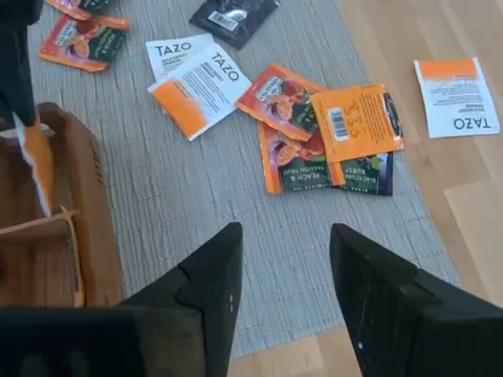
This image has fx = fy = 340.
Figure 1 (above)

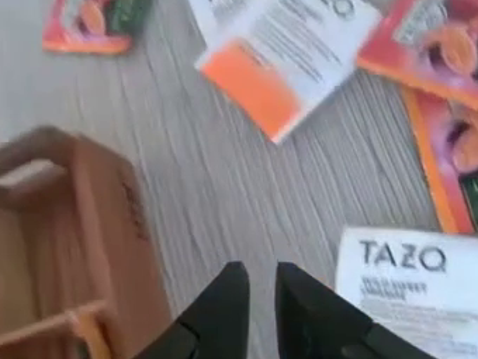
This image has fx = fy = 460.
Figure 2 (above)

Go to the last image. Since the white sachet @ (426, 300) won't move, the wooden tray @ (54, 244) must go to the right in the image to meet it.
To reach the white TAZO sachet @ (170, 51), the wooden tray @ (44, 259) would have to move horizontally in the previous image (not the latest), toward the right.
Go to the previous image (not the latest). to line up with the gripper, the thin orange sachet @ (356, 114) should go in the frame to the left.
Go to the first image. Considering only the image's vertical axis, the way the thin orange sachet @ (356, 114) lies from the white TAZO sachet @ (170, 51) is down.
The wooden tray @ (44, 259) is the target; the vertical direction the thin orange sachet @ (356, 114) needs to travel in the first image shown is down.
